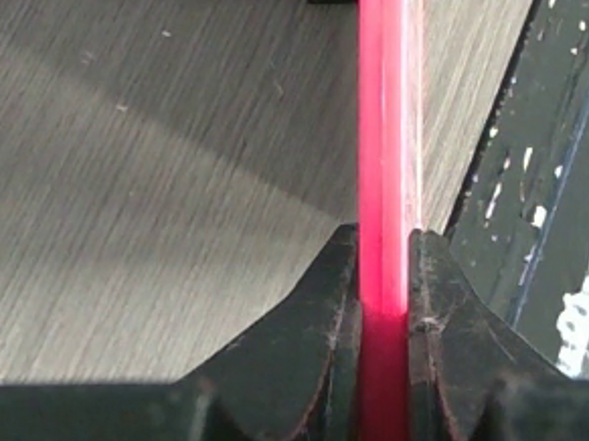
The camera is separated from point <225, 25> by 362 millimeters.
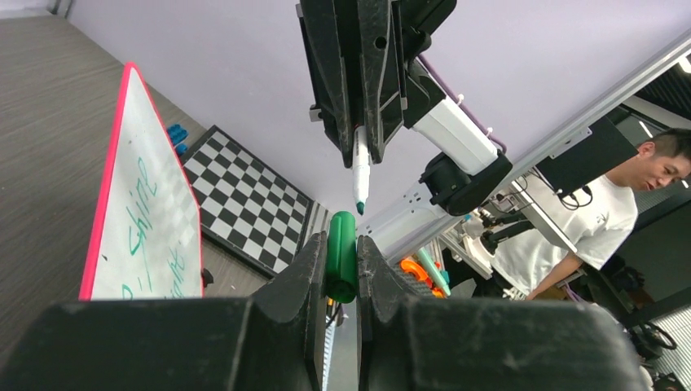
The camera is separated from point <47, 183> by 507 millimeters.
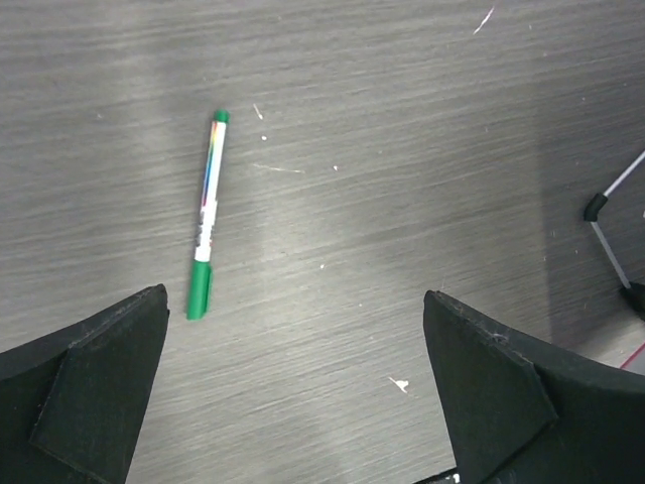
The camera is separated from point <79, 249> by 276 millimeters.
